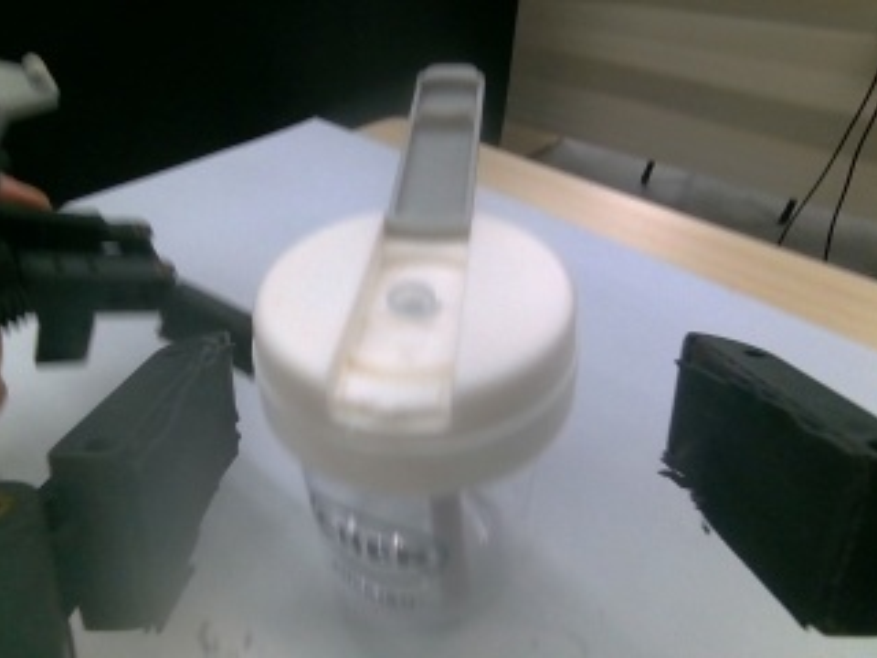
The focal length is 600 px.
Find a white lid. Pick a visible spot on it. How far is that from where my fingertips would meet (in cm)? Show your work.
Where the fingertips would meet: at (446, 363), depth: about 11.2 cm
White lid: at (415, 330), depth: about 13.2 cm
Ahead = object depth - fingertip depth = 13.2 - 11.2 = 2.0 cm
Right of the fingertips: about -0.5 cm
Down from the fingertips: about -0.6 cm
Total distance = sqrt(ahead^2 + right^2 + down^2) = sqrt(2.0^2 + (-0.5)^2 + (-0.6)^2) = 2.1 cm
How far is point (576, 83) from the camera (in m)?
1.482
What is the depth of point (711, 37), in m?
1.232
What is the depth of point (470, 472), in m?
0.128
